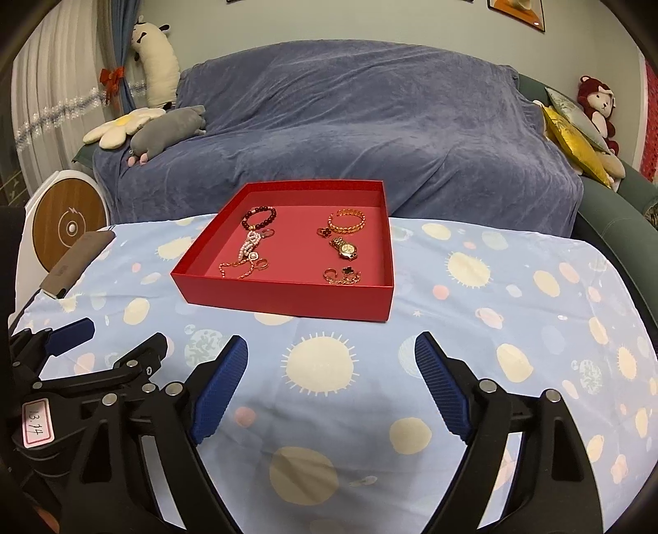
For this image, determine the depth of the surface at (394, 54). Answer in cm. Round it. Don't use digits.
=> Ninety-two centimetres.
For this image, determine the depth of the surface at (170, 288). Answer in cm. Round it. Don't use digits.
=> Twenty-nine centimetres.
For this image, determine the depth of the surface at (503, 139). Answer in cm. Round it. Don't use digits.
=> Eighty-one centimetres.
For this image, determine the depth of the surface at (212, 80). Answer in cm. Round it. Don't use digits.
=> One hundred eight centimetres.
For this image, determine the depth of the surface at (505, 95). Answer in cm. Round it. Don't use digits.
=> Eighty-eight centimetres.
